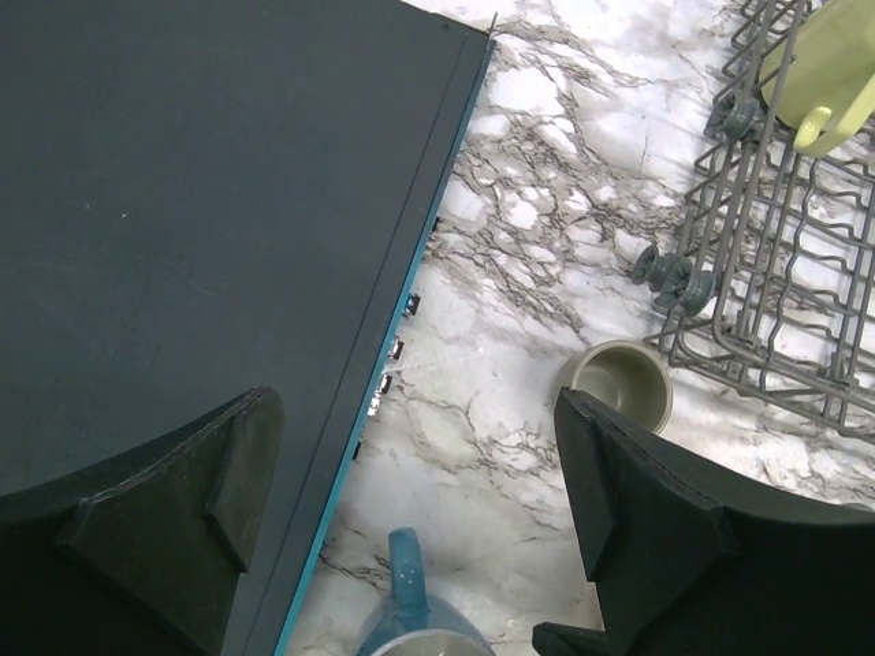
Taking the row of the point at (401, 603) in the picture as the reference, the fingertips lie above it.
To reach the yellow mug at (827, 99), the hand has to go right.
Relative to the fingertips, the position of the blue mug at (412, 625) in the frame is lower.
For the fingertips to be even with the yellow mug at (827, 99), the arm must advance 0.291 metres.
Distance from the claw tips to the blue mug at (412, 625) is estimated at 0.155 metres.
